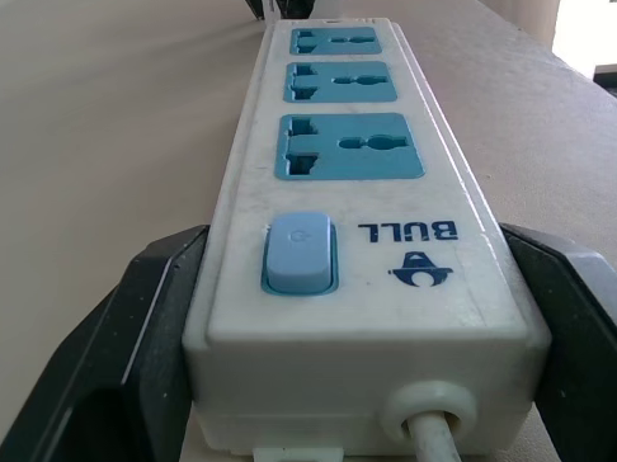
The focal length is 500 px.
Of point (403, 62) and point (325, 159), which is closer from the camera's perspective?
point (325, 159)

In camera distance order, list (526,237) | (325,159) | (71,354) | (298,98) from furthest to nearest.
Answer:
(298,98)
(325,159)
(526,237)
(71,354)

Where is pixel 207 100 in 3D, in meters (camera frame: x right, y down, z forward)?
(-0.044, -0.058, 0.218)

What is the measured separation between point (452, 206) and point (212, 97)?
0.152m

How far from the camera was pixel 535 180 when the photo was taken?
0.521 ft

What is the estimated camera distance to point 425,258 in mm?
88

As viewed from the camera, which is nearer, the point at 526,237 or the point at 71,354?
the point at 71,354

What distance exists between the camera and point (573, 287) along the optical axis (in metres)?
0.071

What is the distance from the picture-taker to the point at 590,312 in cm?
6.7

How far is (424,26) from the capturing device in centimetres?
28.2

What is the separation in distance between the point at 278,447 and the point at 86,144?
0.148 meters

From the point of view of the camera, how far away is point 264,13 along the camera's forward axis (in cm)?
27.2

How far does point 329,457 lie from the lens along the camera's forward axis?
8.8 centimetres

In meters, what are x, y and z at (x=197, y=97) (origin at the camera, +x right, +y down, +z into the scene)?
(-0.050, -0.060, 0.221)

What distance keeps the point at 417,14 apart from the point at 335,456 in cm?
28.0

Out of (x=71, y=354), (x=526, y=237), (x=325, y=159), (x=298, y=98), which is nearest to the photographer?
(x=71, y=354)

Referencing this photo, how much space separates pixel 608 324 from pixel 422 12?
0.284 m

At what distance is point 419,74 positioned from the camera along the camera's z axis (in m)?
0.161

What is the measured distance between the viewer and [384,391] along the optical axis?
0.077 metres

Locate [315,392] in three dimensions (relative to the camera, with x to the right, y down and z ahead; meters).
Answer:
(0.001, 0.025, 0.077)

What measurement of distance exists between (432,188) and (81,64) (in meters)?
0.229

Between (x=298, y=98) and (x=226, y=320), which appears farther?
(x=298, y=98)

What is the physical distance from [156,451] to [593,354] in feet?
0.193
